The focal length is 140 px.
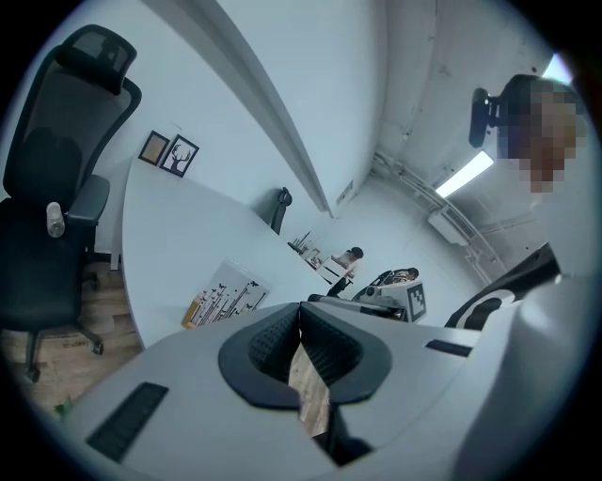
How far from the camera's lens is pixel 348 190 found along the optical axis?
2683mm

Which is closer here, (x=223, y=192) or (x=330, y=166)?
(x=223, y=192)

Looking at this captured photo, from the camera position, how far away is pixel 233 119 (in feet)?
2.13

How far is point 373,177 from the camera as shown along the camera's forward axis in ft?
10.14

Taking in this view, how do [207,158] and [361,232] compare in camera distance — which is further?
[361,232]

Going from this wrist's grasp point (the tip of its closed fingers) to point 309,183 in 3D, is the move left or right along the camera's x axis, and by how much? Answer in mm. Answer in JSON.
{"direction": "right", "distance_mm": 131}

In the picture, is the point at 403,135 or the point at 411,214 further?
the point at 411,214

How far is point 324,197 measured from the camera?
2.12m

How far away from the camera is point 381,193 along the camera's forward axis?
3006 millimetres

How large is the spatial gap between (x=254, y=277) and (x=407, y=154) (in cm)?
312.0

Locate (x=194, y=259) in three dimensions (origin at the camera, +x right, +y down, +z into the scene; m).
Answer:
(-0.263, 0.056, 0.307)

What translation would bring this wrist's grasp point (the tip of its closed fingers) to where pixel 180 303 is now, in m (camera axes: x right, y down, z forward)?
(-0.217, 0.063, 0.083)

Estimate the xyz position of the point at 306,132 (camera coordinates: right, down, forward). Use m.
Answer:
(0.053, -0.815, 0.954)

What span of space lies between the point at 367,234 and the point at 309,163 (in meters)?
2.30

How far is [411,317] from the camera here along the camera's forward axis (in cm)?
15.9

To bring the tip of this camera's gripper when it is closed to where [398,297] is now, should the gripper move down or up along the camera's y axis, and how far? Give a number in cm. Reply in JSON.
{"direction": "down", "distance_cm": 3.8}

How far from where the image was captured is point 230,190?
1004mm

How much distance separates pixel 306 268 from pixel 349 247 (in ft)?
7.90

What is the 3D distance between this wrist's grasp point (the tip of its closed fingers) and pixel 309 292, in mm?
564

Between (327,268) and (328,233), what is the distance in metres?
1.85

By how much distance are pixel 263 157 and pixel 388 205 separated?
3020 mm

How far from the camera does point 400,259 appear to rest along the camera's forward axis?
274.7 centimetres

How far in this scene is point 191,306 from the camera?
174mm

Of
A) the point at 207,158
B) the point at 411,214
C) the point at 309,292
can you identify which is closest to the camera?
the point at 309,292

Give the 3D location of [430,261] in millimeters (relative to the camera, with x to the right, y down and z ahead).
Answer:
(2971, 546, 2528)

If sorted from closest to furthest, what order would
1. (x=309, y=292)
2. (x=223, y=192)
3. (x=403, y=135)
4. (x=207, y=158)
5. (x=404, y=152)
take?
(x=309, y=292), (x=207, y=158), (x=223, y=192), (x=403, y=135), (x=404, y=152)

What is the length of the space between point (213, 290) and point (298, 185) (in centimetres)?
161.8
